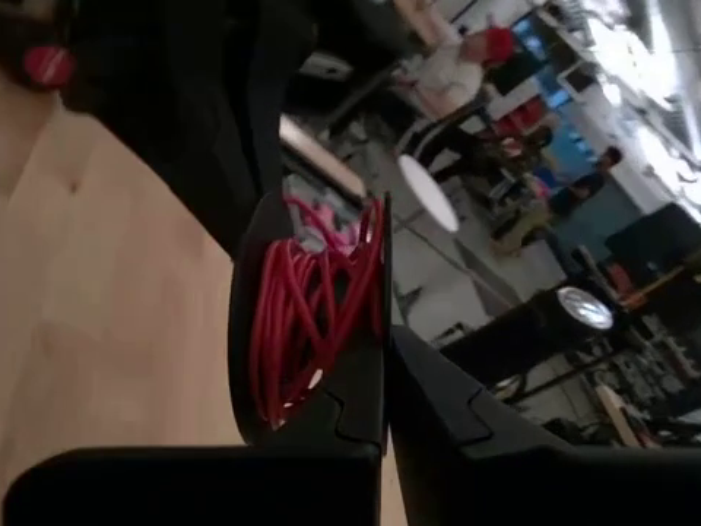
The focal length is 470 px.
Is the coil at (303, 314) more distant from the camera than 21 cm?
1: Yes
2: No
-> 2
Tell me how far into the scene the spot at pixel (31, 420) sits, measured from the camera.
1: 27.8 cm
2: 56.3 cm
3: 13.7 cm
-> 1
checking depth order, the spot at pixel (100, 142) or the spot at pixel (267, 414) nearer the camera?
1: the spot at pixel (100, 142)
2: the spot at pixel (267, 414)
-> 2
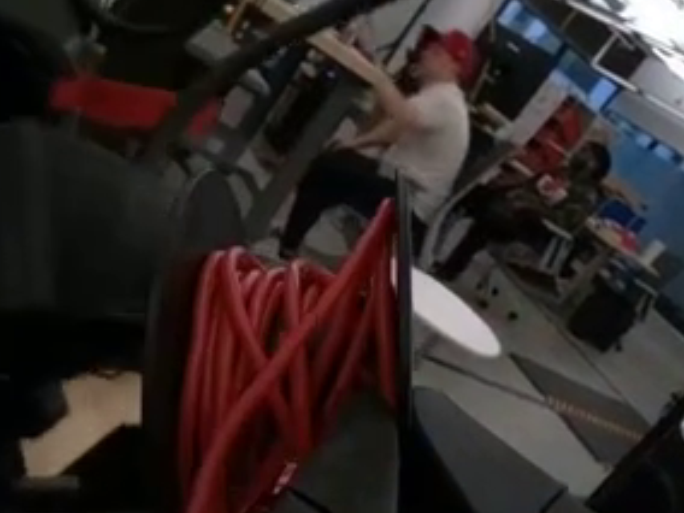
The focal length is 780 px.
Is the spot at pixel (193, 326) more distant from the camera than 20 cm?
1: Yes
2: No
-> 2
Tell me how far into the scene the spot at pixel (261, 164) sits, measured from the camera.
1: 611.2 cm
2: 328.7 cm
-> 2
checking depth order, the spot at pixel (376, 504) or the spot at pixel (658, 97) nearer the camera?
1: the spot at pixel (658, 97)
2: the spot at pixel (376, 504)
-> 2
